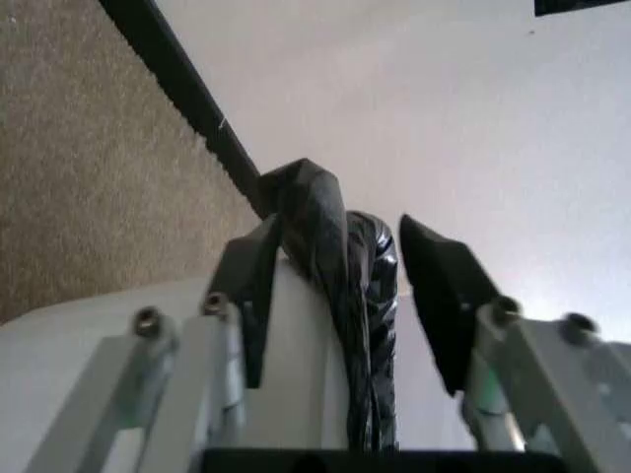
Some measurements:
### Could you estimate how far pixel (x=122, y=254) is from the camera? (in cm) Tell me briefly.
In camera coordinates, pixel (x=122, y=254) has a depth of 35.0 cm.

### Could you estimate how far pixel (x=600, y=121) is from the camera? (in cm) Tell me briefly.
In camera coordinates, pixel (x=600, y=121) has a depth of 43.7 cm.

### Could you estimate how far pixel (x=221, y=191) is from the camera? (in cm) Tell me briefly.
In camera coordinates, pixel (x=221, y=191) has a depth of 53.8 cm.

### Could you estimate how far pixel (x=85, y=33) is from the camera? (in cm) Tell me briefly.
In camera coordinates, pixel (x=85, y=33) has a depth of 31.5 cm.

